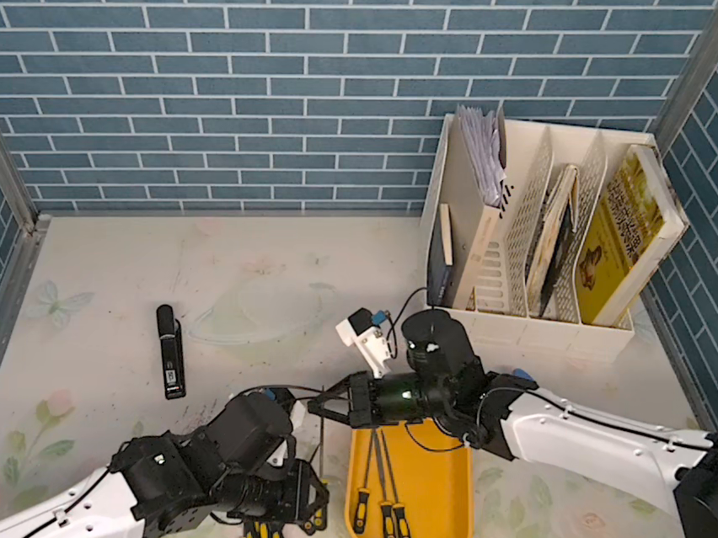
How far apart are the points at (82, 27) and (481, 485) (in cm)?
91.9
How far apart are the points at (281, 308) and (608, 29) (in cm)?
69.6
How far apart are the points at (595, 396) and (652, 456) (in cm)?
53.5
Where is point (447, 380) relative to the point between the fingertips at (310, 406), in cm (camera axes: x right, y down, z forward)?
14.5, -5.8, -13.7
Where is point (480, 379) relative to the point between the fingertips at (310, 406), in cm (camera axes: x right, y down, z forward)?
18.9, -5.5, -11.3
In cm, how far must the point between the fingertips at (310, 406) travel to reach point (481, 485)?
29.5
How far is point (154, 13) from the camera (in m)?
0.95
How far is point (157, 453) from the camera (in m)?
0.56
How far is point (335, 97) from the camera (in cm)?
106.4
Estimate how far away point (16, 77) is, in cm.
103.3
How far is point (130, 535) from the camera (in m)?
0.51
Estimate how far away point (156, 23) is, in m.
0.96
